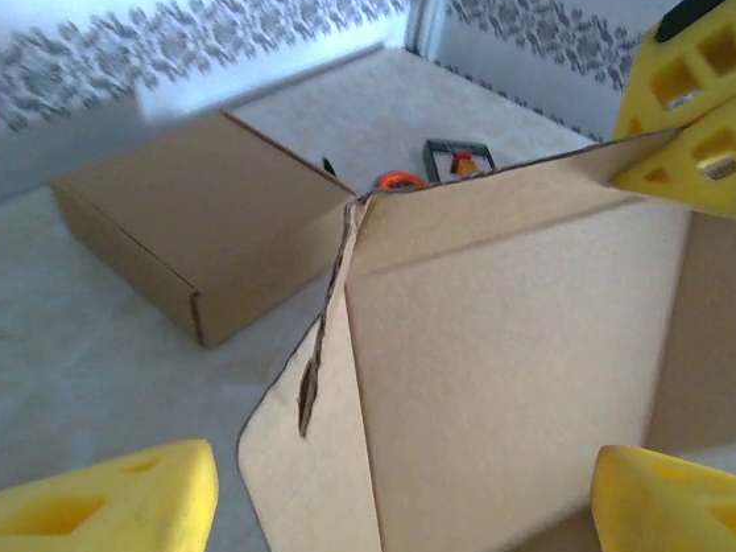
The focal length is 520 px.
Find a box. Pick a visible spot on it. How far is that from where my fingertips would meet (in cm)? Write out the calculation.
Where the fingertips would meet: at (404, 469), depth ≈ 9.4 cm
Box: at (216, 222), depth ≈ 34.9 cm
Ahead = object depth - fingertip depth = 34.9 - 9.4 = 25.5 cm
Right of the fingertips ≈ -12.4 cm
Down from the fingertips ≈ -7.3 cm
Total distance = √(ahead² + right² + down²) = √(25.5² + (-12.4)² + (-7.3)²) = 29.3 cm
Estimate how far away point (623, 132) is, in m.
0.134
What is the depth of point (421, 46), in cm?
76.7
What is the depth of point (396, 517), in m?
0.194
